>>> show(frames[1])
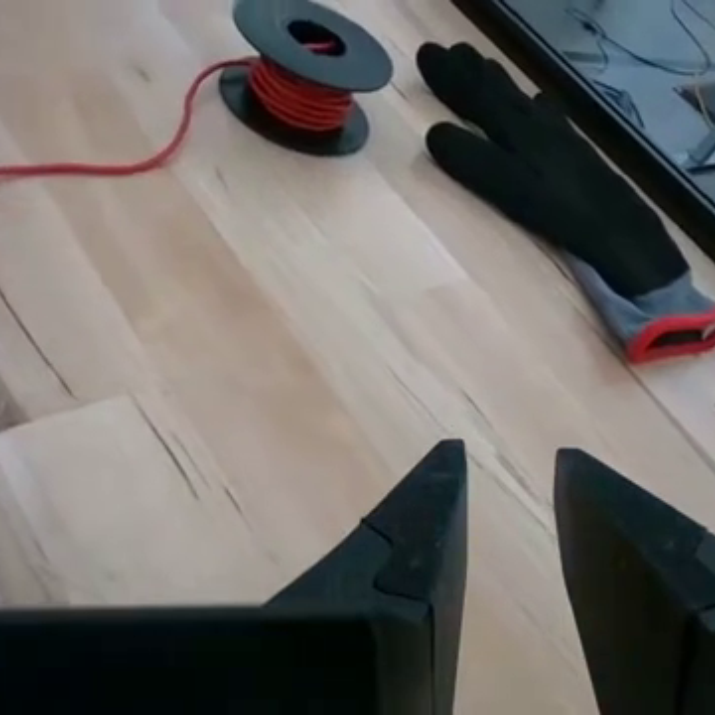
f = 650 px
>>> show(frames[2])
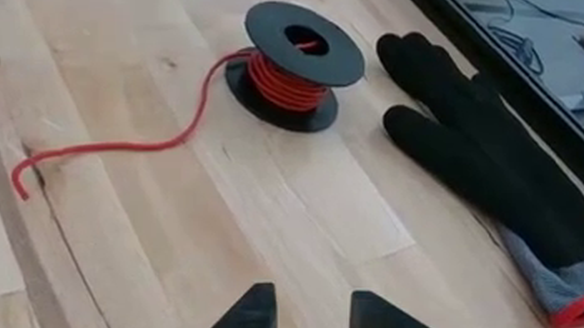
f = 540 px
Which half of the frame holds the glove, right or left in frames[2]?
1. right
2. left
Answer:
1
